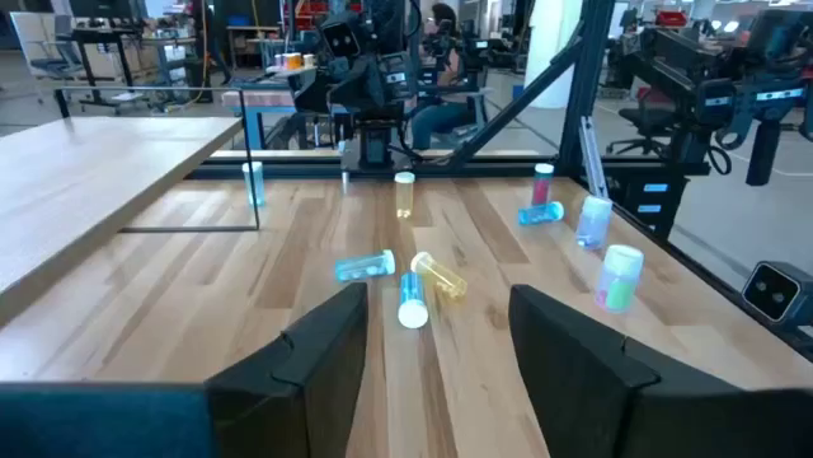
Would turning the camera left reduce the error in centring the white cap near <623, 258>?
no

Which side of the frame should the arm head for if it wants to avoid the bottle near <597, 209>: left or right?
left

